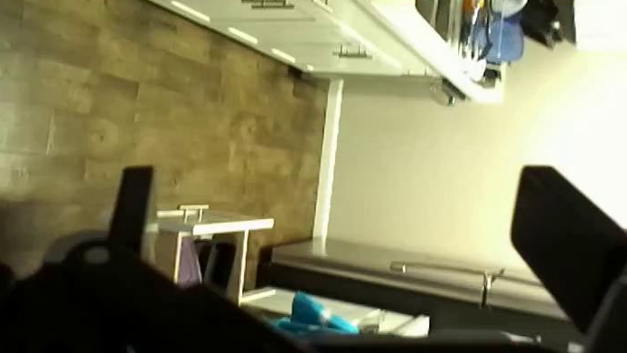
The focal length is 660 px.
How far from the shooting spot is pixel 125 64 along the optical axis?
239.0 centimetres

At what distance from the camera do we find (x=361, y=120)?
4430mm

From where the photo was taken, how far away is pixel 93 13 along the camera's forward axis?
2184 millimetres

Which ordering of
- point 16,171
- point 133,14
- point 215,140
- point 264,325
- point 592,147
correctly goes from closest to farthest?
1. point 264,325
2. point 16,171
3. point 133,14
4. point 215,140
5. point 592,147

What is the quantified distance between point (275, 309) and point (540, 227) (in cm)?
312.0

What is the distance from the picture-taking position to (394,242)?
4.306 m

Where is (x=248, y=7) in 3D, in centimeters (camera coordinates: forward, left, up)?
(230.1, 22.8, 59.6)

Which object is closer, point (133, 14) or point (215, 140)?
point (133, 14)

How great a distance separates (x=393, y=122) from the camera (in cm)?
433.7

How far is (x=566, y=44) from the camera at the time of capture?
3.950 meters

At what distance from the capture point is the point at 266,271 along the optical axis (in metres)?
3.854

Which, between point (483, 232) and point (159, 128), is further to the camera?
point (483, 232)

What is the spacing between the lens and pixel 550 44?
3.795 metres

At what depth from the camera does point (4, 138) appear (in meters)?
1.863

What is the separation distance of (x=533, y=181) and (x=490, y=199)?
404.2 cm

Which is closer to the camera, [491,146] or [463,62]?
[463,62]

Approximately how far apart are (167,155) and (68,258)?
2.701 meters

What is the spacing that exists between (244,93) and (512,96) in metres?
1.667

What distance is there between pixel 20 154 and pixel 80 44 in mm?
447

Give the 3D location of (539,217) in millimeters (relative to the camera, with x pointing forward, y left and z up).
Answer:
(160, -50, -9)

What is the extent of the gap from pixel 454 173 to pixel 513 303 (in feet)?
3.553

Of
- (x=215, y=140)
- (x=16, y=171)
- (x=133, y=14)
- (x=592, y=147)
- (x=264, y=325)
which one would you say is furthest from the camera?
(x=592, y=147)

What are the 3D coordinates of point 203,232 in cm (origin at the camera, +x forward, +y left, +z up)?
(177.0, 29.6, -14.9)
